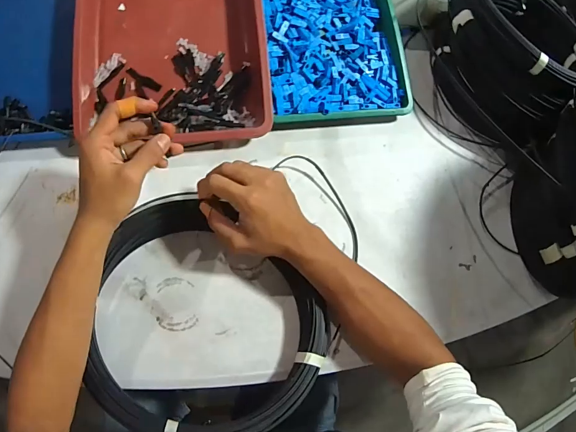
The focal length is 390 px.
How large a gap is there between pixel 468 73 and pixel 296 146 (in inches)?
12.07

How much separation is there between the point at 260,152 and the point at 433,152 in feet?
0.907

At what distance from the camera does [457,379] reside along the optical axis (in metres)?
0.354

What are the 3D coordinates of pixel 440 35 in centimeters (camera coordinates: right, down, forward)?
(28.7, -30.5, 59.5)

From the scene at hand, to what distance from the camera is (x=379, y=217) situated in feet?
1.713

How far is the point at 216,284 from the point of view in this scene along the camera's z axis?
45.2 cm

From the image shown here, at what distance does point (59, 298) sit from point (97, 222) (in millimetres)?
83

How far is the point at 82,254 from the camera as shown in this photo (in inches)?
12.57

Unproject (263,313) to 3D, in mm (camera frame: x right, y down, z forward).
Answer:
(-26, 117, 450)

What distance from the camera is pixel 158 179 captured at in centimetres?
47.6

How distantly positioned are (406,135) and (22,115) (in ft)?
1.922

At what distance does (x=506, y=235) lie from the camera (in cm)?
53.7

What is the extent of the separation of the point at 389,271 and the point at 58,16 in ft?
2.079

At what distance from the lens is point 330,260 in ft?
1.343

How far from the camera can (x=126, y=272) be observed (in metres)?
0.429

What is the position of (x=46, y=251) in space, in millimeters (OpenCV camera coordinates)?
(-299, 56, 414)

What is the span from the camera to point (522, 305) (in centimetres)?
49.5

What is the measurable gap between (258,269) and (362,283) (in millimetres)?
128
